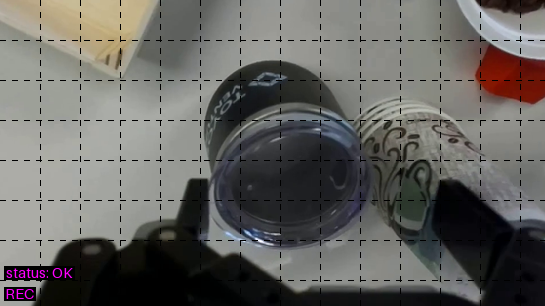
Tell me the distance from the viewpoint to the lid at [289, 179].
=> Approx. 8.3 in.
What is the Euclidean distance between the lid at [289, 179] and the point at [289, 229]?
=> Approx. 1.2 in.
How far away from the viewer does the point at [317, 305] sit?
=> Approx. 3.5 in.
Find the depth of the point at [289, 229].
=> Approx. 8.8 in.
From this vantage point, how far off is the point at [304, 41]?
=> Approx. 11.7 in.
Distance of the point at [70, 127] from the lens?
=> Approx. 11.7 in.
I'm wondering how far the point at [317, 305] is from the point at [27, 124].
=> Approx. 11.0 in.
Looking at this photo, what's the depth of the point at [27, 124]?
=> Approx. 11.5 in.
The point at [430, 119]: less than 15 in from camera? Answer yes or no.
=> Yes.
